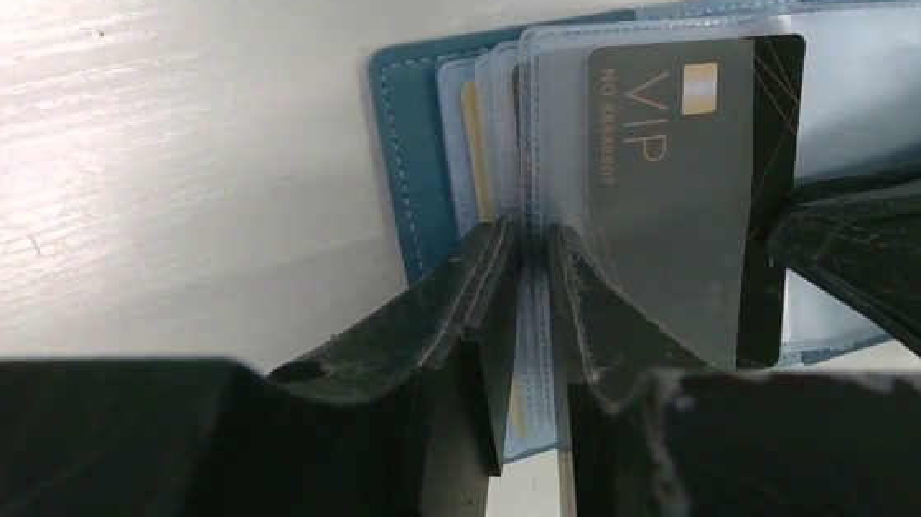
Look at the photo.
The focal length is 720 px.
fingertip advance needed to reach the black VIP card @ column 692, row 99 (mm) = 26
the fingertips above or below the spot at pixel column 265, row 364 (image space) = above
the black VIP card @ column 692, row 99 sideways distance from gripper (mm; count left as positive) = -35
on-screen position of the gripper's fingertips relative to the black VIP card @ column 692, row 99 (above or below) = below
